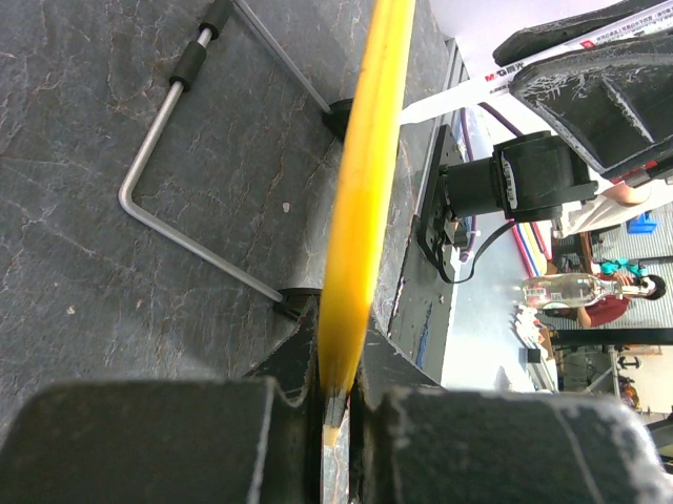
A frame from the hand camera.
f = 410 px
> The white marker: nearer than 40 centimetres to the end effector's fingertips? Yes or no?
yes
